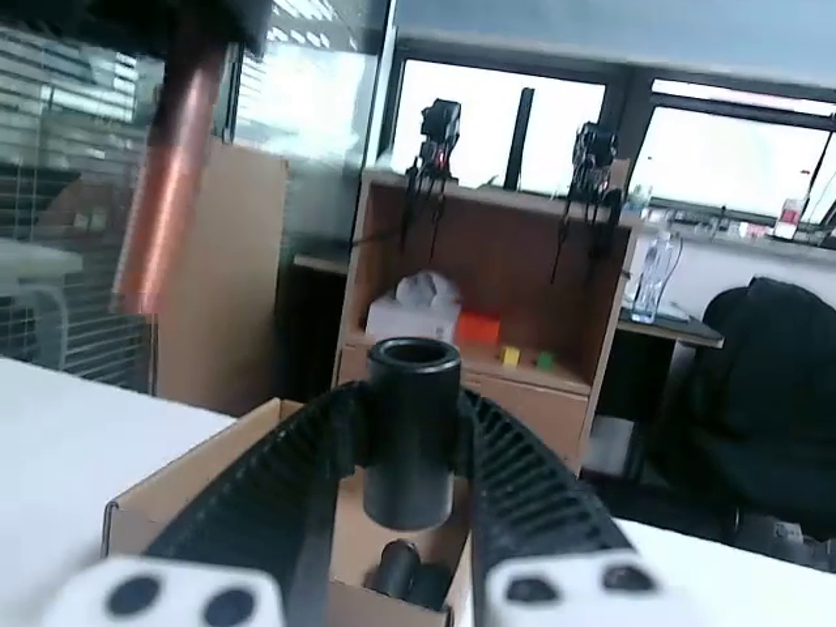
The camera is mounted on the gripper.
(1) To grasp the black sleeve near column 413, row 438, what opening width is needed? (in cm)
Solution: 2 cm
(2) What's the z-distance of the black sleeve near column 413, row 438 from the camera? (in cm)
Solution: 13 cm
